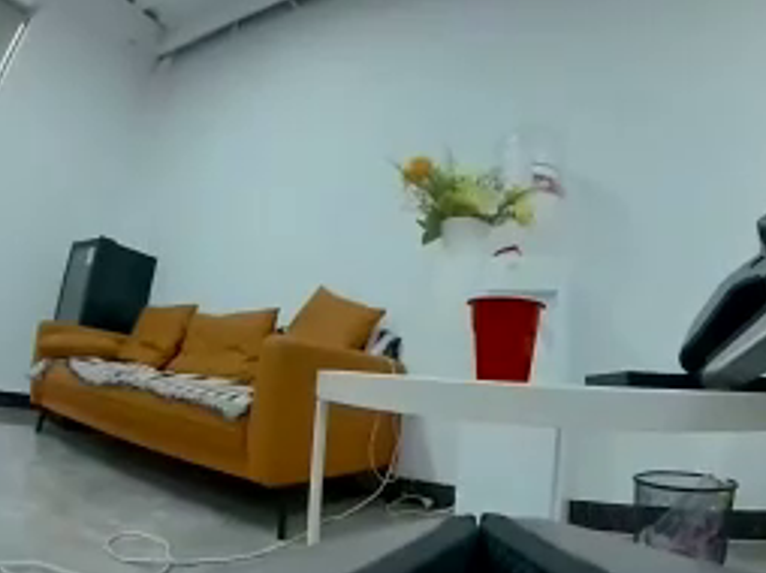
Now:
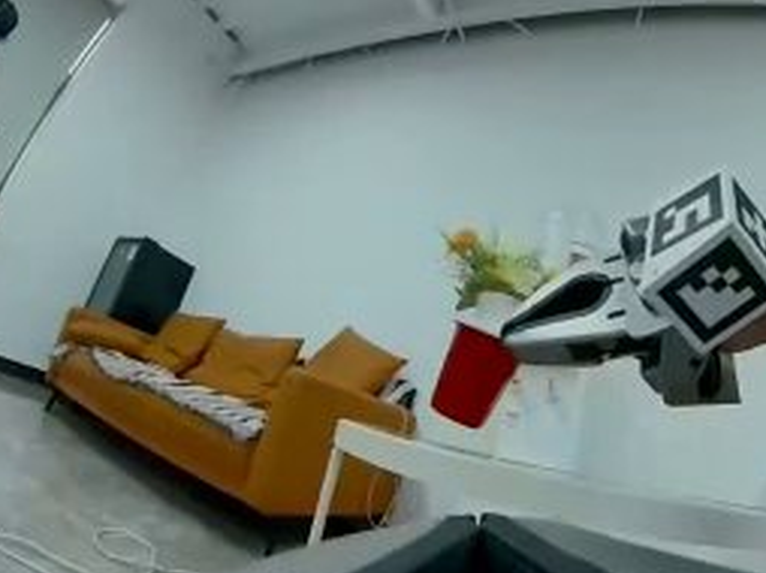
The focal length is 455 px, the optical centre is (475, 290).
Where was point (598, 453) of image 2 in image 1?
[588, 371]
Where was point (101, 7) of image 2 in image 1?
[11, 12]
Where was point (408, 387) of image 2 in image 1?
[391, 336]
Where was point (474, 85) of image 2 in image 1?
[410, 22]
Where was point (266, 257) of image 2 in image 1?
[226, 233]
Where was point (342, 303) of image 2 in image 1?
[310, 260]
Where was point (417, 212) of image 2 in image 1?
[367, 151]
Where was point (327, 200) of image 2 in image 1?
[277, 164]
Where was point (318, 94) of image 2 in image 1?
[250, 58]
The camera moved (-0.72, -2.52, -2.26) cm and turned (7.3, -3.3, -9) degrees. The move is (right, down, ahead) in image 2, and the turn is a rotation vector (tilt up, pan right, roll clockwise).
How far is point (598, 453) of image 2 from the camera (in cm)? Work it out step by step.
Match in image 1: (588, 371)
Lens distortion: too large to triangulate
Depth by eye ≈ 146.5 cm
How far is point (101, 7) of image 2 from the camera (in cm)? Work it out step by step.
Match in image 1: (11, 12)
Lens distortion: too large to triangulate
Depth by eye ≈ 239.1 cm
